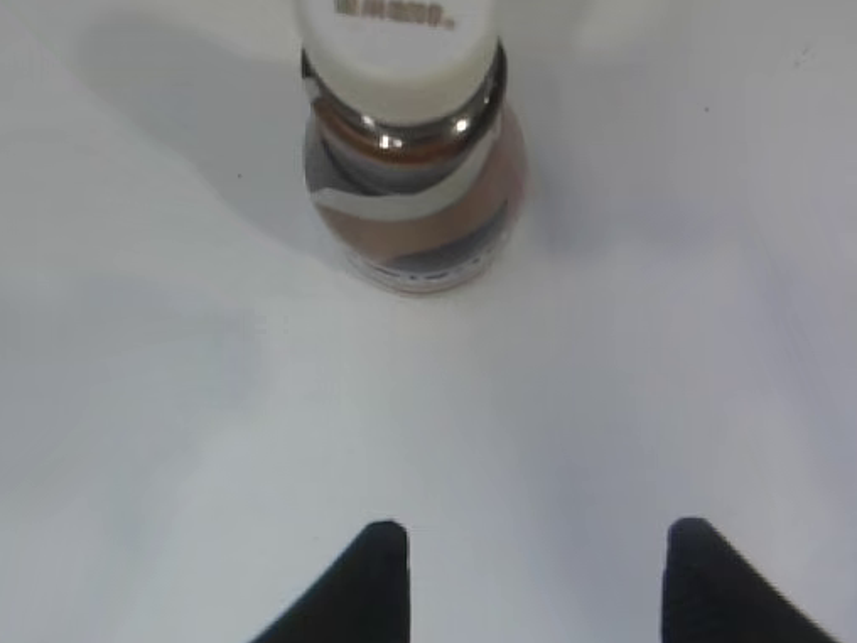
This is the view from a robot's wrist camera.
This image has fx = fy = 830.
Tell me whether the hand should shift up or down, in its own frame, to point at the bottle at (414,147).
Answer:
up
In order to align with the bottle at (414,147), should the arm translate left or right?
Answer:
left
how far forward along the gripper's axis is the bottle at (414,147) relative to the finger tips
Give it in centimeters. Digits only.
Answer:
6.0
